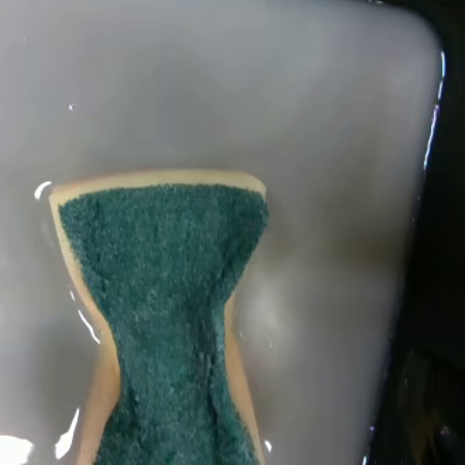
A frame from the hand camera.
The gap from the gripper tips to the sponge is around 3.3 centimetres.
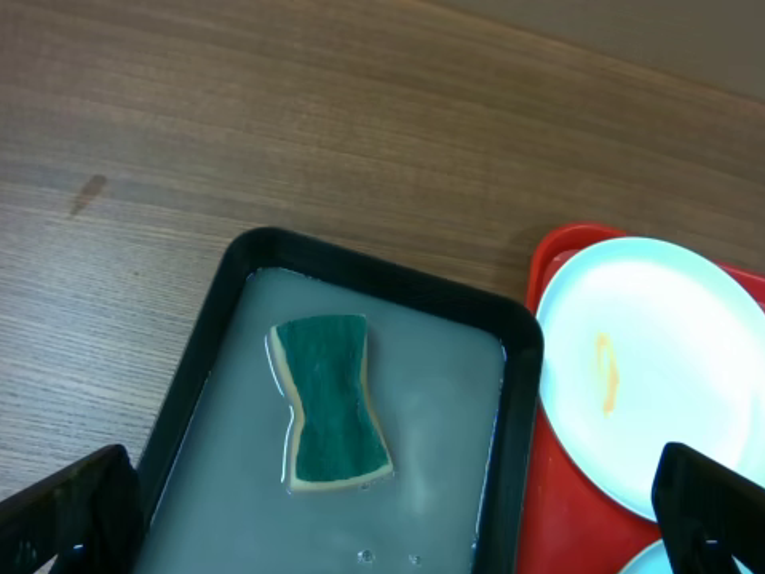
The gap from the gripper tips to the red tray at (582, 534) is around 25.7 centimetres.
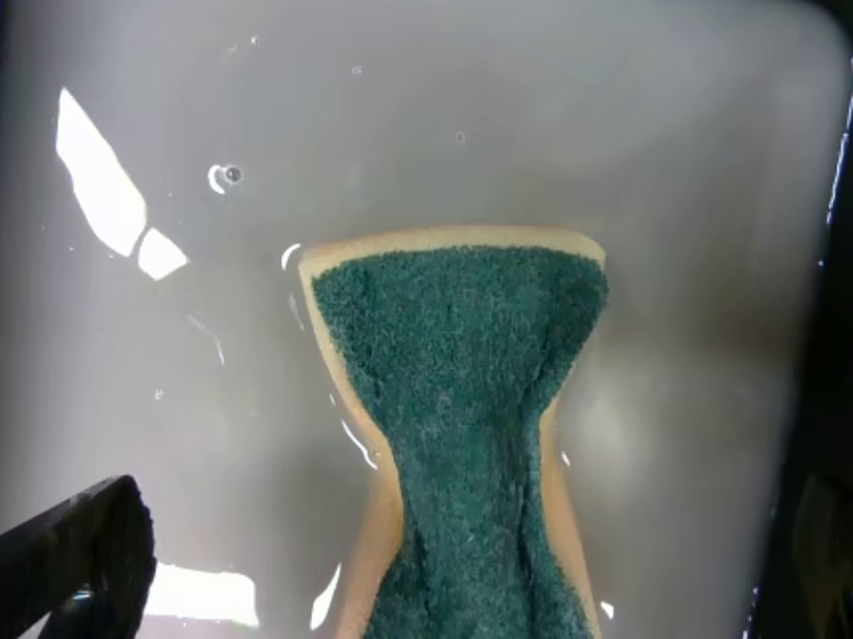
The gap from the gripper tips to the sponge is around 3.1 centimetres.
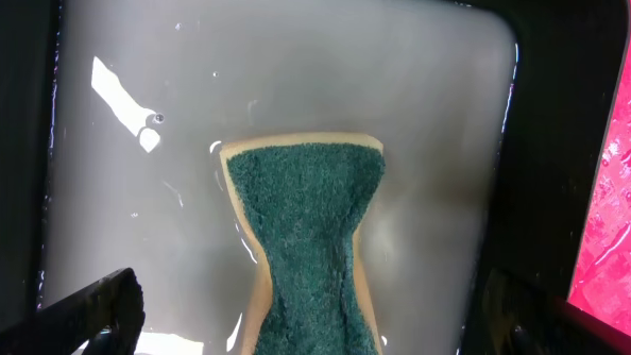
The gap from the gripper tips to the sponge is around 3.3 centimetres.
